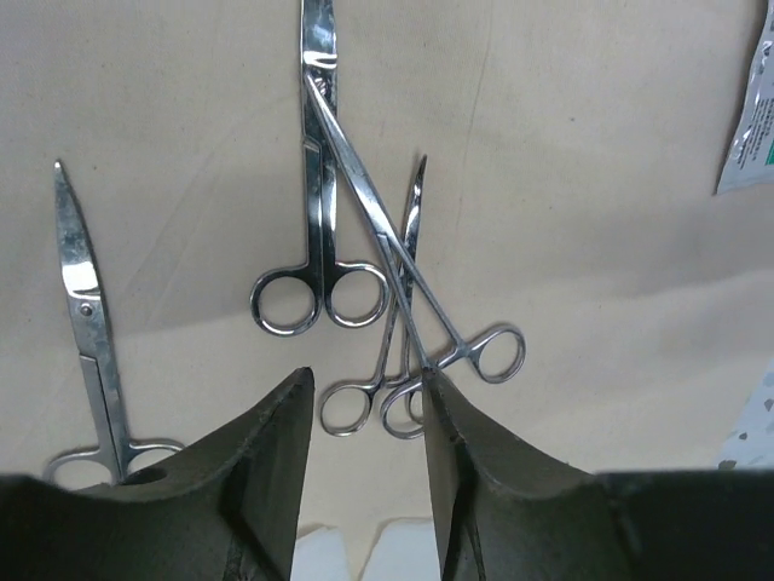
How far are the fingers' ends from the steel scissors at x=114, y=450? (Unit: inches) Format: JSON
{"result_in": 4}
